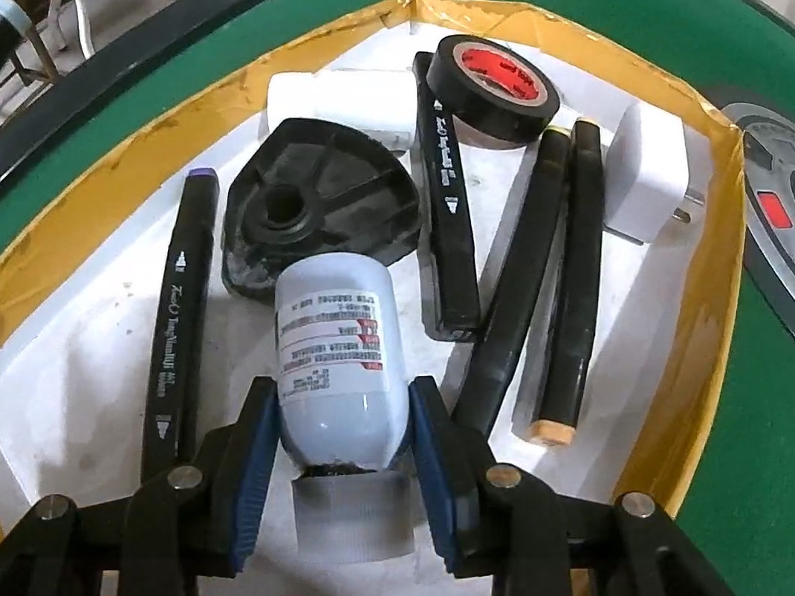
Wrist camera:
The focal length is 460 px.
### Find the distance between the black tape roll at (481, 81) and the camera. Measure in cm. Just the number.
17.2

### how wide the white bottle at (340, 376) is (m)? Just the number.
0.030

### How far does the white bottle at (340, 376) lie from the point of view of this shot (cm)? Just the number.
10.4

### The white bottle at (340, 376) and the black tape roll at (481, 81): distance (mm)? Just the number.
135

